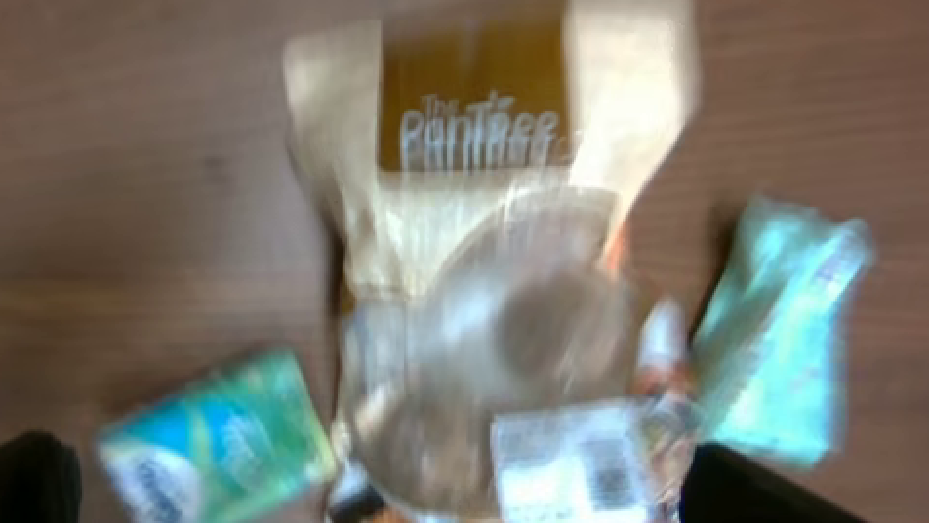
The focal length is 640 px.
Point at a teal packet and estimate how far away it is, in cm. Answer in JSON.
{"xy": [219, 453], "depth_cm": 22.5}
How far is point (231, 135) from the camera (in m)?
0.25
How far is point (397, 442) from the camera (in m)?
0.24
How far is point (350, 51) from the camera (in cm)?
26.2
